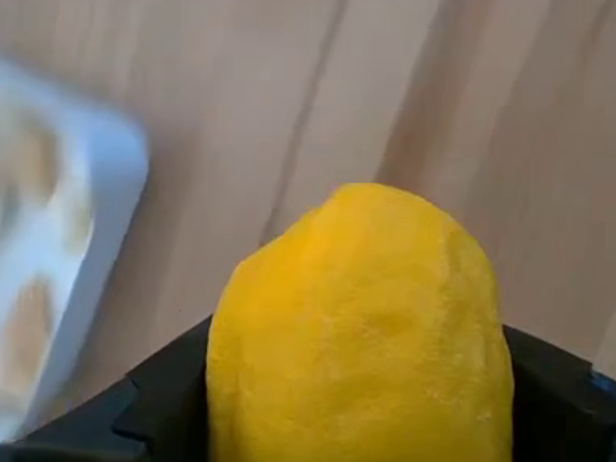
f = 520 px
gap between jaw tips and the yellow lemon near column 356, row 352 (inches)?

Approx. 1.6 in

